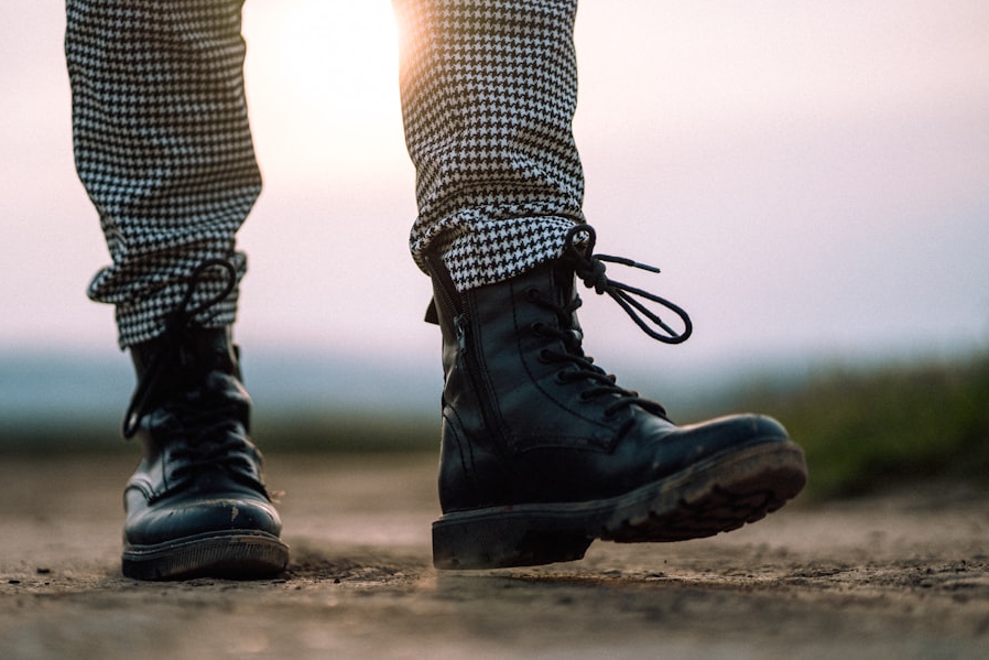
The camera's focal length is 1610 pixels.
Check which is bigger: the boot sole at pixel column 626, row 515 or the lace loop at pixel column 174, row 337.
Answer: the boot sole
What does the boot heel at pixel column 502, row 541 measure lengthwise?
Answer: 11.3 cm
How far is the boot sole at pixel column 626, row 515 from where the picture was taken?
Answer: 107.3 cm
